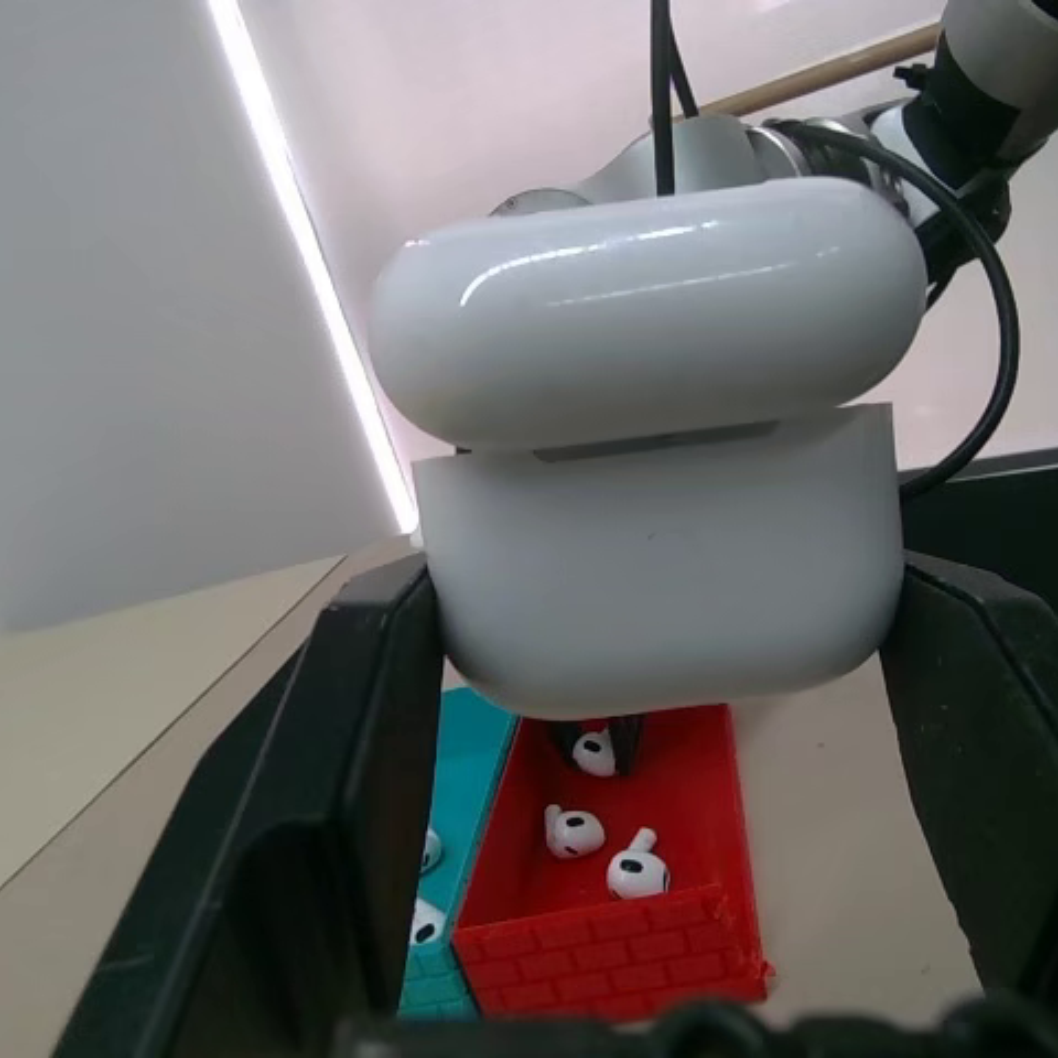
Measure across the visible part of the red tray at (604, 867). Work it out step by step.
Real span ≈ 8.1 cm
Opposite edges: (473, 879), (748, 856)
Span in the image = √((748 - 473)² + (879 - 856)²) = 276 px
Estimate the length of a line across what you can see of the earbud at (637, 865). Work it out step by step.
Real span ≈ 1.6 cm
Opposite edges: (607, 876), (659, 858)
Span in the image = √((659 - 607)² + (876 - 858)²) = 55 px
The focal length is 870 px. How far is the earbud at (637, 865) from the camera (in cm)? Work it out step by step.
Depth = focal length · real span / span in the image = 870 · 1.6 / 55 = 25.3 cm
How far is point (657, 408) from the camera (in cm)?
8.0
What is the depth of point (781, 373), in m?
0.078
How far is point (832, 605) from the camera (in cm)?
8.6
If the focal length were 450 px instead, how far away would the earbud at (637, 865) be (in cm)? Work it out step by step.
Depth = focal length · real span / span in the image = 450 · 1.6 / 55 = 13.1 cm
